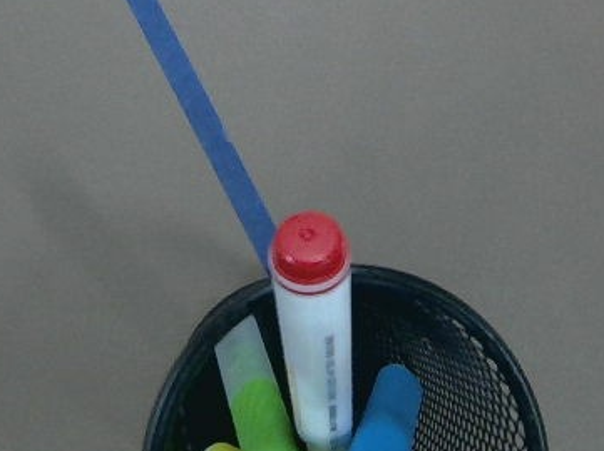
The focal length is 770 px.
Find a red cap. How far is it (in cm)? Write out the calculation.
Position in the image: (310, 249)
Opposite edges: (309, 212), (309, 291)
Apparent span = 291 - 212 = 79 px
Actual span ≈ 1.5 cm
Depth = focal length * actual span / apparent span = 770 * 1.5 / 79 = 14.6 cm
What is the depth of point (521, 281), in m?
0.279
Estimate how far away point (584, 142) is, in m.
0.291
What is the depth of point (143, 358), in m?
0.257
